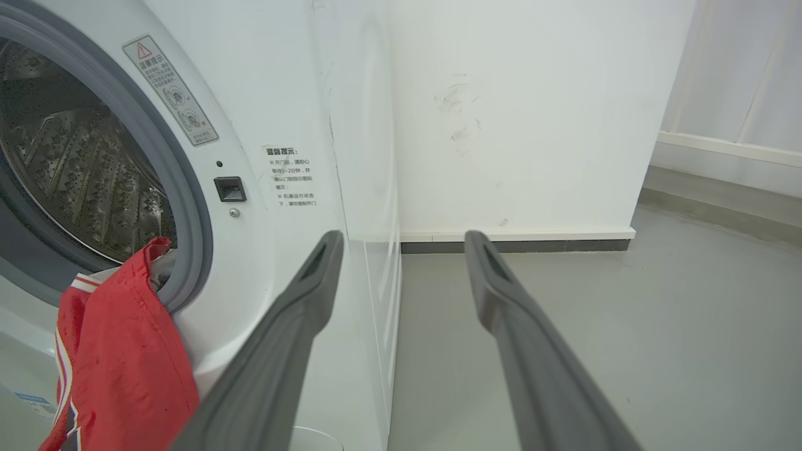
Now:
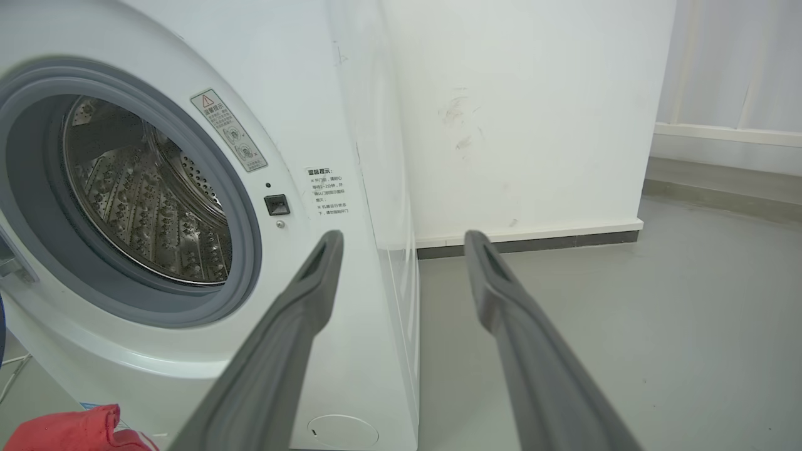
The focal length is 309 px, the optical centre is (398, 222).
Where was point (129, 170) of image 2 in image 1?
[84, 136]
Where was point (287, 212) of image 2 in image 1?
[242, 198]
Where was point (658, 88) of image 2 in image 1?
[667, 93]
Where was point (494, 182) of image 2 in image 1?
[488, 178]
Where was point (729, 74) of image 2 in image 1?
[733, 86]
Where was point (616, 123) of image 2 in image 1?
[620, 126]
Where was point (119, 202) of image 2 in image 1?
[70, 170]
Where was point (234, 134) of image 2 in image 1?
[177, 96]
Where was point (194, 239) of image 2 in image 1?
[156, 218]
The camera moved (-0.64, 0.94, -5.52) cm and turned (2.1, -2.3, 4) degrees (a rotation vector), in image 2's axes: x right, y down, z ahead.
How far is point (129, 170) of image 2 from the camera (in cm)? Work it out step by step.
Same point in image 1: (84, 136)
Lens distortion: too large to triangulate
Depth by eye ≈ 64.0 cm
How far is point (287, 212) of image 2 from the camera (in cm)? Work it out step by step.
Same point in image 1: (242, 198)
Lens distortion: small
Corrected for the turn = (242, 198) rotated by (-2.1, 2.3, -4) degrees = (257, 220)
Shift in x = 257 − 287 = -30 px
Pixels from centre = 257 − 398 = -141 px
Depth = (focal length × move right − pixels from centre × move ahead) / shift = (309 × (-0.64) − (-141) × (-5.52)) / (-30) = (-197.76 − 778.32) / (-30) = -976.08 / (-30) = 32.5 cm
